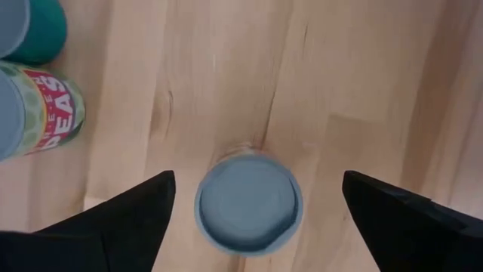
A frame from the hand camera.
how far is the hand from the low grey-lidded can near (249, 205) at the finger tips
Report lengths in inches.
1.6

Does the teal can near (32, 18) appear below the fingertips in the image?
no

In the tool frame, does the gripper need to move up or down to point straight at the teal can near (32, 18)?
up

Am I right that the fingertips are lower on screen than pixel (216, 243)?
no

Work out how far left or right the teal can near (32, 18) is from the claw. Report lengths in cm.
14.4 left

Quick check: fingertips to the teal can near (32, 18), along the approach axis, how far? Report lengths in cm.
7.7

